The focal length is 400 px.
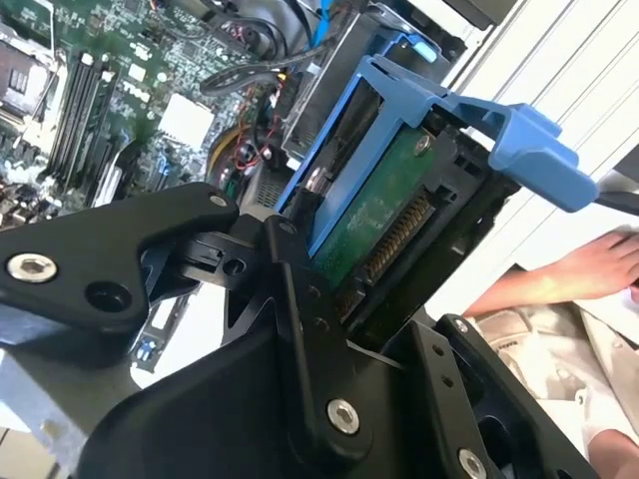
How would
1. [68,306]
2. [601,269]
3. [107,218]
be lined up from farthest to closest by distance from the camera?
1. [601,269]
2. [107,218]
3. [68,306]

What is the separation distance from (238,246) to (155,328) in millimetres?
382

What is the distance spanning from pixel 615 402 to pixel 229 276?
0.755 m

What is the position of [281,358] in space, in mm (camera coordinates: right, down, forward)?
(-7, 23, 77)

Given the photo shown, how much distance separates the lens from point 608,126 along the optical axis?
0.424 meters

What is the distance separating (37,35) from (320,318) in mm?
439

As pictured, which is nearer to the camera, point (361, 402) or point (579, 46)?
point (361, 402)

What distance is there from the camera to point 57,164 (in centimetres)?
42.3

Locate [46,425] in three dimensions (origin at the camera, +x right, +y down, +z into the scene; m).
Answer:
(-0.042, 0.029, 0.060)

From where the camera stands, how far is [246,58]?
38.0 cm

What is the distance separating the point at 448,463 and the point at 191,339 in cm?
39.2

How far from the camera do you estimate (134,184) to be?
44.4 centimetres

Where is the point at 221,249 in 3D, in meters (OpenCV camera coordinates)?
(-0.026, 0.003, 0.106)

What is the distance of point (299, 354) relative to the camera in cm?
7.2

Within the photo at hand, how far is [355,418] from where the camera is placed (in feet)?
0.216

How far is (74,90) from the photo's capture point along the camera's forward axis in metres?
0.381

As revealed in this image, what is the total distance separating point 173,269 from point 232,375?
0.046 m

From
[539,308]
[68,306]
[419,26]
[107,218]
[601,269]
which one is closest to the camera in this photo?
[68,306]

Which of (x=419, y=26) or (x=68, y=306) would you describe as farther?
(x=419, y=26)

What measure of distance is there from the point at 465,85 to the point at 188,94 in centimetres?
28.5

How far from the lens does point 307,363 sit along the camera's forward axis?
0.071 m

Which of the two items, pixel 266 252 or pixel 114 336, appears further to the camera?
pixel 266 252

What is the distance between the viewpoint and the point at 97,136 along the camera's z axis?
16.16 inches
